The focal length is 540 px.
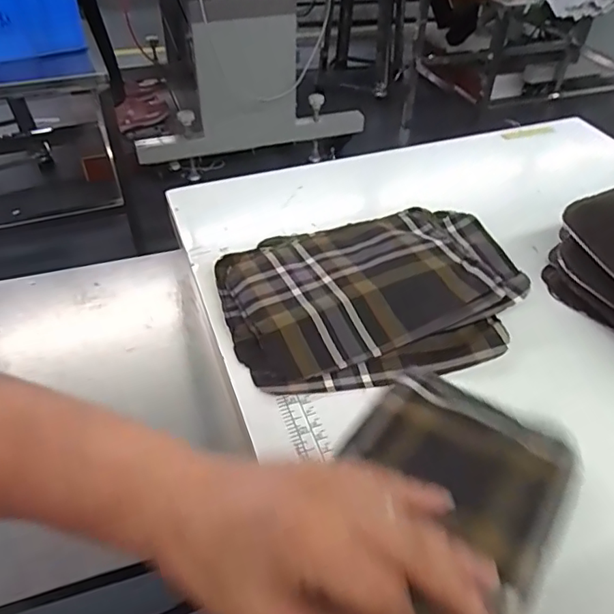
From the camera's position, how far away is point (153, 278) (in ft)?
2.886

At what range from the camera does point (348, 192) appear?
64.2 centimetres

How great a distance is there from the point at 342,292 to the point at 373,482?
0.633 feet

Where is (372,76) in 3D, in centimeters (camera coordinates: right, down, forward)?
(32.9, -115.3, 269.1)

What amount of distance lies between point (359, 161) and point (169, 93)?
1.852 m

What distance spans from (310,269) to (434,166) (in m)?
0.300

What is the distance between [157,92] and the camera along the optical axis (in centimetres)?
228.6

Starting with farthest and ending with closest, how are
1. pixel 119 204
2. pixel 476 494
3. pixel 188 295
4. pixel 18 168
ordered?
1. pixel 18 168
2. pixel 119 204
3. pixel 188 295
4. pixel 476 494

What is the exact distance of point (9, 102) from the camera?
2113 millimetres

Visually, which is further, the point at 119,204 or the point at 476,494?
the point at 119,204

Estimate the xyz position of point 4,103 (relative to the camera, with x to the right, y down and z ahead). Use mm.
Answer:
(-1220, -821, 2172)

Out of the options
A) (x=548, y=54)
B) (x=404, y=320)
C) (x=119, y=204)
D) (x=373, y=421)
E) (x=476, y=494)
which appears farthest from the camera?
(x=548, y=54)

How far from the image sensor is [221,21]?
163.0cm

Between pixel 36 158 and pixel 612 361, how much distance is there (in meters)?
2.110

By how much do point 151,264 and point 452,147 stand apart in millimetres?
523

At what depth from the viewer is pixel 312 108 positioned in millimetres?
2026

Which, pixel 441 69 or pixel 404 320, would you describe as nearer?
pixel 404 320

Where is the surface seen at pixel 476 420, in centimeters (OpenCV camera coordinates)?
(11.2, 7.5, 35.6)

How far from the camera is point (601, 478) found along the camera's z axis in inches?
13.06

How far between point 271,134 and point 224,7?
480mm

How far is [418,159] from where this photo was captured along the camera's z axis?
65.0cm

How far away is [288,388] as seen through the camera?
0.380m

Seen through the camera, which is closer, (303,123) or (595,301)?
(595,301)
